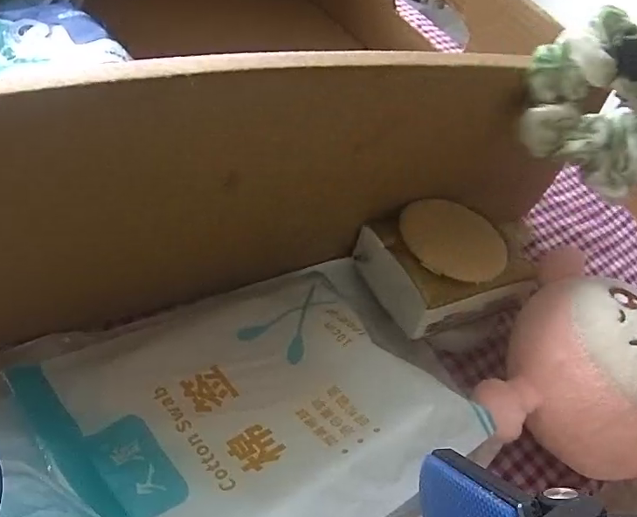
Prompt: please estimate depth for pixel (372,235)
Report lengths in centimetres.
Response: 29 centimetres.

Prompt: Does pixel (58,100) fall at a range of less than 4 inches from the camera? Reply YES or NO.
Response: NO.

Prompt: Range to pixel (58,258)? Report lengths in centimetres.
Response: 20 centimetres.

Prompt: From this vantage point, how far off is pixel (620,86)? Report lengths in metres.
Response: 0.23 metres.

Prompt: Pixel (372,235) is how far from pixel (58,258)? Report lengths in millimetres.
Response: 139 millimetres.

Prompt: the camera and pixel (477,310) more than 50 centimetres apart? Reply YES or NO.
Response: NO.

